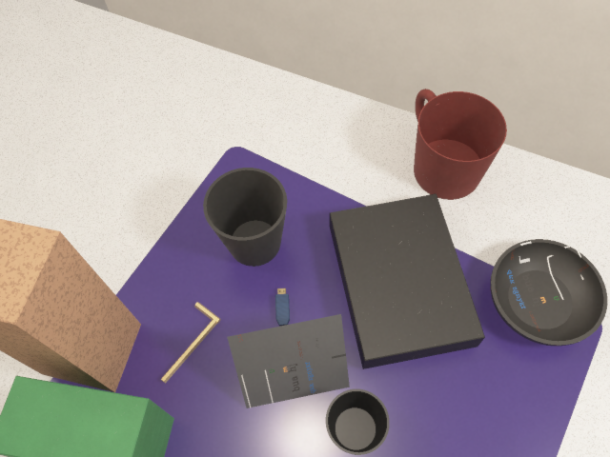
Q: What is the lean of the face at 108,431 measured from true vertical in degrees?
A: 90°.
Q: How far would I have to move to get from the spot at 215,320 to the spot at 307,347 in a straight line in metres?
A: 0.109m.
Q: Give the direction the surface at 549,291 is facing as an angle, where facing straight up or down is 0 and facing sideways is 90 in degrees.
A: 0°.
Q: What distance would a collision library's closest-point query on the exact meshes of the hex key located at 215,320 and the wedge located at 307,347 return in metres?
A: 0.041m.
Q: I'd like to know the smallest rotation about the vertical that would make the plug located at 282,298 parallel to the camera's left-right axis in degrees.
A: 87°.
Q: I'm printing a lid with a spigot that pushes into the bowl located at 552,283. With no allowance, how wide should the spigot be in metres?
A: 0.097m.
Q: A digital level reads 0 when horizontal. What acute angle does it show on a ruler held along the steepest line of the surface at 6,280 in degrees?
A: 0°.
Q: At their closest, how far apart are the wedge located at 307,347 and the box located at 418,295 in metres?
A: 0.015m.
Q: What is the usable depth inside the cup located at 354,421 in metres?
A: 0.038m.
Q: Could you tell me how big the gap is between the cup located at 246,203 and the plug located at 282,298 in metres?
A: 0.031m.
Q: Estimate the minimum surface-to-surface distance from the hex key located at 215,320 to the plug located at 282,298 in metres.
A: 0.053m.
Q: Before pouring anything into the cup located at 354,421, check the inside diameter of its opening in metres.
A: 0.049m.
